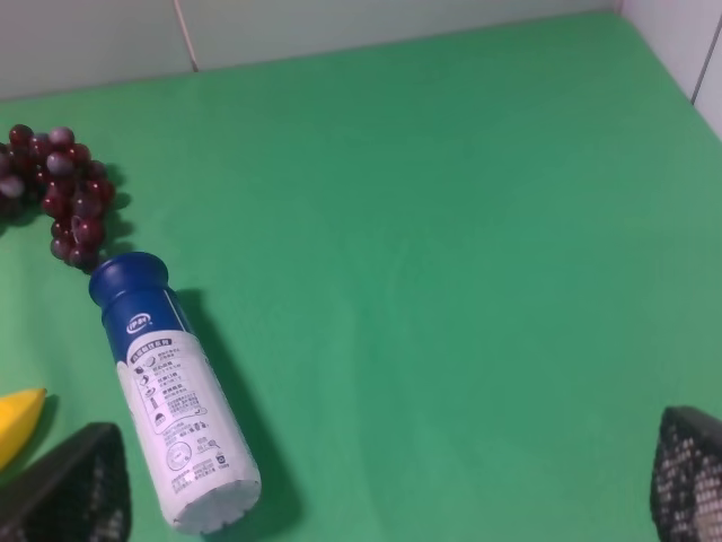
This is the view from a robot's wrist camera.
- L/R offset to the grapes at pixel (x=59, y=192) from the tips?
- 0.21 metres left.
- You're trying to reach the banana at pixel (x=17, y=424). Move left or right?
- Left.
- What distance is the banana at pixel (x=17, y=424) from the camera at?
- 0.38 metres.
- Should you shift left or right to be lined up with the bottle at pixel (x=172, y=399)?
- Left.
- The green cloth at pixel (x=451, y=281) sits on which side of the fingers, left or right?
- Right.
